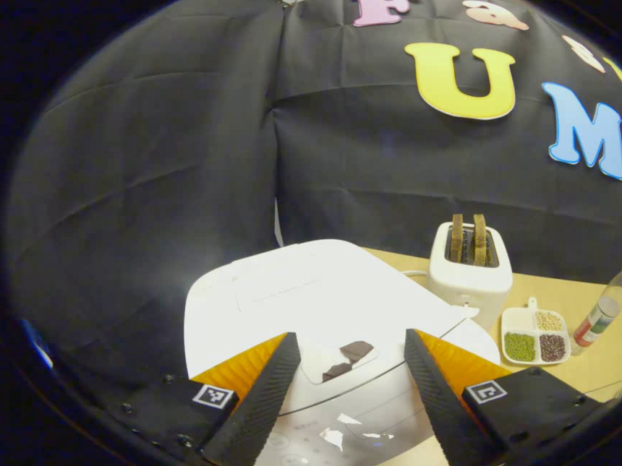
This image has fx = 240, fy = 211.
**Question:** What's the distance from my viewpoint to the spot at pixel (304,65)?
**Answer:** 63.6 centimeters

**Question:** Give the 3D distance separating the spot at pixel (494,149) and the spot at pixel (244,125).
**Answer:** 82.9 centimeters

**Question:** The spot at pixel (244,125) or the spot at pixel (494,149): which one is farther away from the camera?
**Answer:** the spot at pixel (244,125)

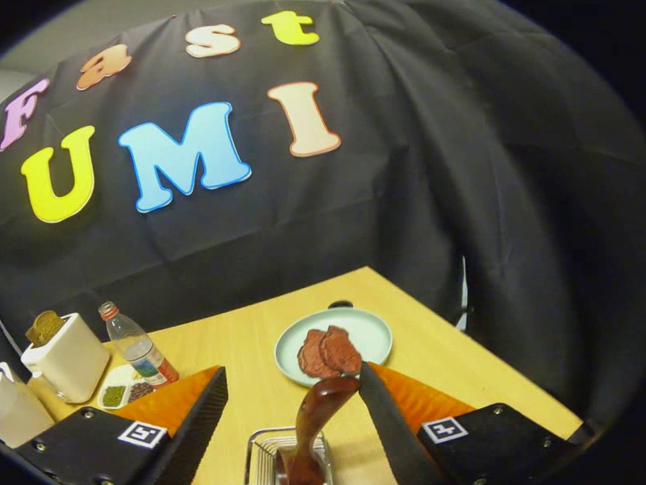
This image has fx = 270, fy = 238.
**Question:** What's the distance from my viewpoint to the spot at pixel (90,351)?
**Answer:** 36.6 centimeters

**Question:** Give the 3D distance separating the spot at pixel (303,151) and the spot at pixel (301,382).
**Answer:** 65.0 centimeters

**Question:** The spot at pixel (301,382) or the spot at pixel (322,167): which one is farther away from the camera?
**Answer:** the spot at pixel (322,167)

